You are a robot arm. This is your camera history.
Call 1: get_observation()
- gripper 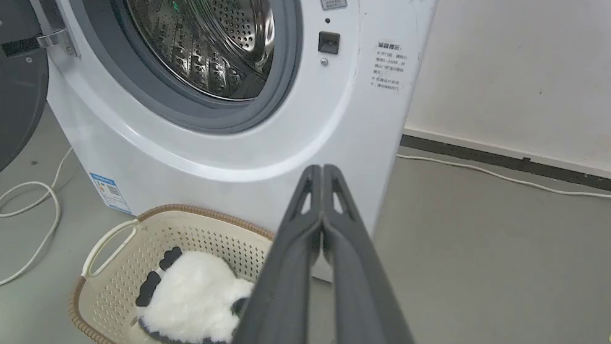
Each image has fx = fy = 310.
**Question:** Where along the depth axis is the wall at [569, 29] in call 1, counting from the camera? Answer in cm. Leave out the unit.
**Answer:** 62.1

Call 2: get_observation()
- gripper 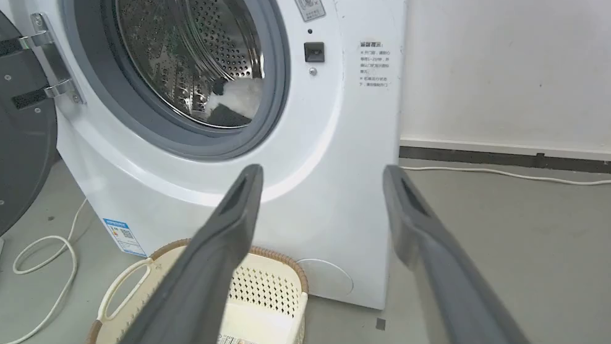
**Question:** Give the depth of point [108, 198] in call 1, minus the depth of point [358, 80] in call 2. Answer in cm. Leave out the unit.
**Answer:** 38.2

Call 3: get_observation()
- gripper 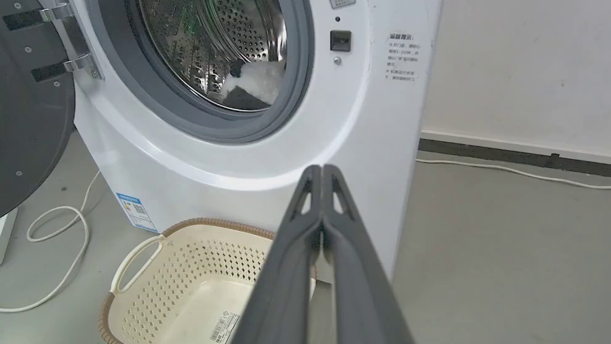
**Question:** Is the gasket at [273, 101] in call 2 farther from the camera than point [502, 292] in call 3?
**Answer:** No

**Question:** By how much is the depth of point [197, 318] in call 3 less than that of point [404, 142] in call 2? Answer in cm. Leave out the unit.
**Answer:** 34.3

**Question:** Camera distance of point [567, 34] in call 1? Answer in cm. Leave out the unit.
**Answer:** 62.8

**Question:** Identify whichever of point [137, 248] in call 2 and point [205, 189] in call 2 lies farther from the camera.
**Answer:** point [137, 248] in call 2

